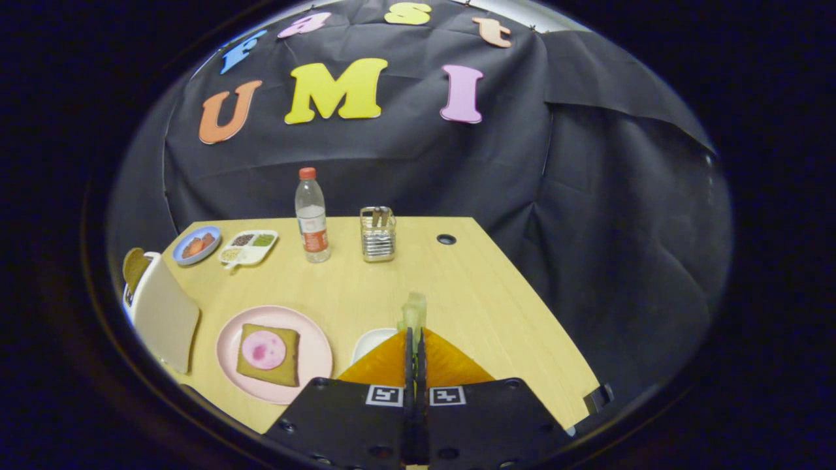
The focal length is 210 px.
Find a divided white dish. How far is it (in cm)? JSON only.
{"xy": [248, 247], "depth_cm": 40.8}
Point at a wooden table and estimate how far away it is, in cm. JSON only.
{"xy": [483, 300], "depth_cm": 40.0}
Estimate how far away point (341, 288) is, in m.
0.381
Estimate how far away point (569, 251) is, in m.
0.695
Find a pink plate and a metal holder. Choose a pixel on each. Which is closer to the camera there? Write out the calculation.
Pink plate: pixel (315, 349), depth ≈ 23.5 cm
Metal holder: pixel (377, 234), depth ≈ 44.9 cm
Depths: 23.5 < 44.9
Answer: pink plate
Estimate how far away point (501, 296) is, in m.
0.416
